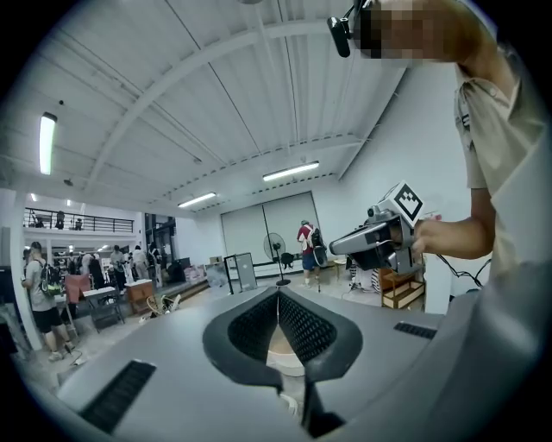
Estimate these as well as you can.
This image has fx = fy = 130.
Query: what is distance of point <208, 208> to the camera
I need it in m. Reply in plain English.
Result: I'd say 4.85 m.
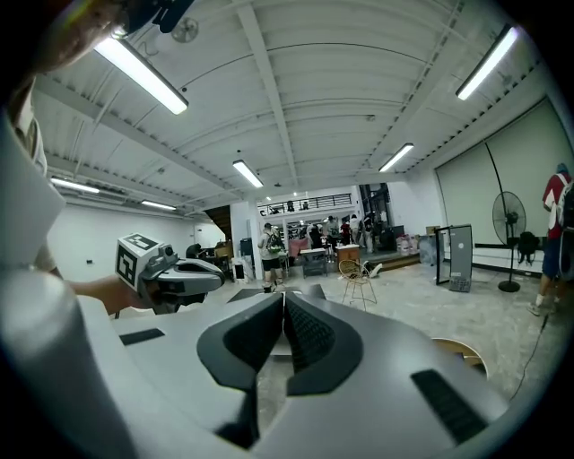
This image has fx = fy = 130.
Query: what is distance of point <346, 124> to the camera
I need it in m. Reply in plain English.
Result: I'd say 1.79 m.
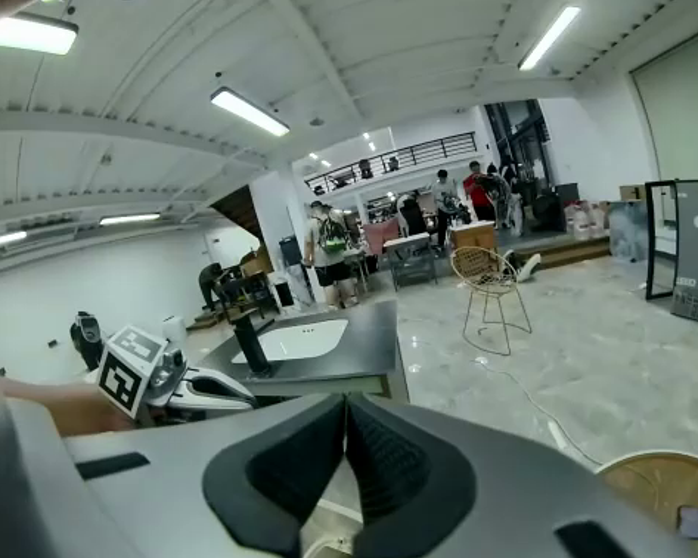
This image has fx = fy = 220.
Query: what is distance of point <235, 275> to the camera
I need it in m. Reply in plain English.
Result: I'd say 4.75 m.
